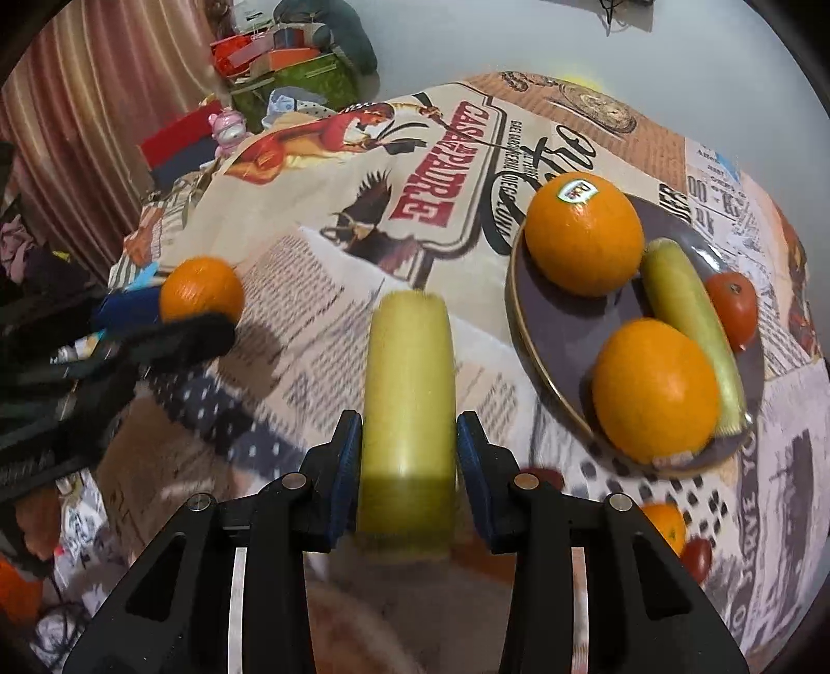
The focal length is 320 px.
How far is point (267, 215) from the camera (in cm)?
22.5
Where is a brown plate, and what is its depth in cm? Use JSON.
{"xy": [563, 328], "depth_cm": 14.7}
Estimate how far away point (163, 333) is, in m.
0.082
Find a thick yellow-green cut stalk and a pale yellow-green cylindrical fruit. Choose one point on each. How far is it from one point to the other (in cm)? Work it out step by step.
Thick yellow-green cut stalk: at (675, 291), depth ≈ 12.0 cm
Pale yellow-green cylindrical fruit: at (407, 454), depth ≈ 9.8 cm
Gap across the image ≈ 15.2 cm
Depth gap = 12.0 - 9.8 = 2.2 cm
Distance = √(gap across the image² + depth gap²) = √(15.2² + 2.2²) = 15.4 cm
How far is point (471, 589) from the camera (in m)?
0.094
